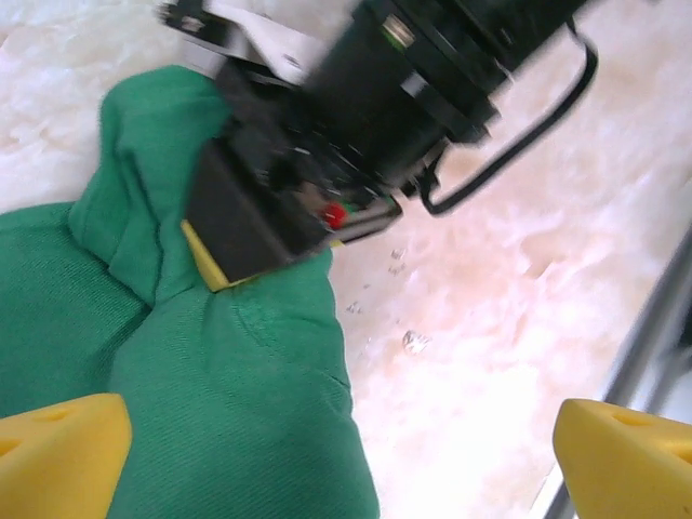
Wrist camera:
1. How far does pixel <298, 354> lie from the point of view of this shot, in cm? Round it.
Approx. 17 cm
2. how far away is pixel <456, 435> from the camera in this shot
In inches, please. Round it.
Approx. 9 in
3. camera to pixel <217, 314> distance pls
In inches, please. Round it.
Approx. 7 in
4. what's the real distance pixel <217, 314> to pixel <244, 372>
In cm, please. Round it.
Approx. 3 cm
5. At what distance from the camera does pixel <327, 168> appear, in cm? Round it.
Approx. 13 cm
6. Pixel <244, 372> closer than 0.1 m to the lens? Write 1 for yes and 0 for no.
0
